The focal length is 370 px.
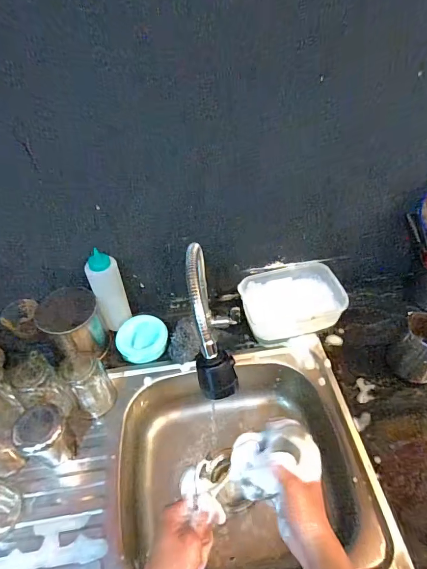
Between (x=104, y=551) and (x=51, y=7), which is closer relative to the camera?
(x=104, y=551)

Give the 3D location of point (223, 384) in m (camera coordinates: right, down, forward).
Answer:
(0.012, 0.123, 0.458)

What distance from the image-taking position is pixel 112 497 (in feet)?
1.92

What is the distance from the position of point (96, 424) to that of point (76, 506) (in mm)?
130

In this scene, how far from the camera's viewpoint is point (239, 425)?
0.78 metres

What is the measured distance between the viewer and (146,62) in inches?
27.20

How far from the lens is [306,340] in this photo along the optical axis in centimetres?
75.3

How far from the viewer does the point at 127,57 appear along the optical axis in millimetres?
679

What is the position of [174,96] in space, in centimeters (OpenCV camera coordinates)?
(-7.6, -36.9, 72.8)

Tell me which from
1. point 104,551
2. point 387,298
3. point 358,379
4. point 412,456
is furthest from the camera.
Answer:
point 387,298

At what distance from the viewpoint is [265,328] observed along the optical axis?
29.87 inches

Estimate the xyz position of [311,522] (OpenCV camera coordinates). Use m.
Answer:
(0.107, 0.260, 0.406)

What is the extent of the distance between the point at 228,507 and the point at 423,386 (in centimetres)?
42.0

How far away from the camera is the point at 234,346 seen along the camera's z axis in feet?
2.51

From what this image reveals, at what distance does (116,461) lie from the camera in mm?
620

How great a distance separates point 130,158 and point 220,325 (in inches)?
15.22

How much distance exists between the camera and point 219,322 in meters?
0.74

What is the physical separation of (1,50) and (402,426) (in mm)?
949

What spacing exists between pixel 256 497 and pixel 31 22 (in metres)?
0.81

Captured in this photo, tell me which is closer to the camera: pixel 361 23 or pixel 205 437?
pixel 361 23

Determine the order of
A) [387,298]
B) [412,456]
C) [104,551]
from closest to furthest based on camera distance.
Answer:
[104,551]
[412,456]
[387,298]

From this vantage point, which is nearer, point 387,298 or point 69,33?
point 69,33

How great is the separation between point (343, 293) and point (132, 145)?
1.706 feet
